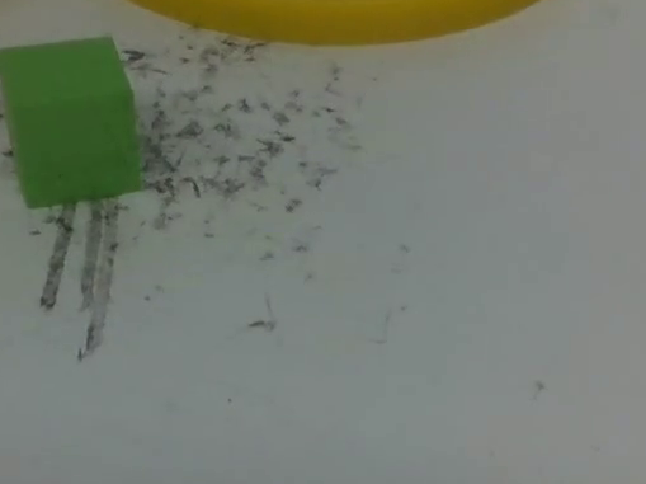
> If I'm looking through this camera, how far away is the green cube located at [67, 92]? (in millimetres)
332
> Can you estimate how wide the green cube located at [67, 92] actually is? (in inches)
1.4
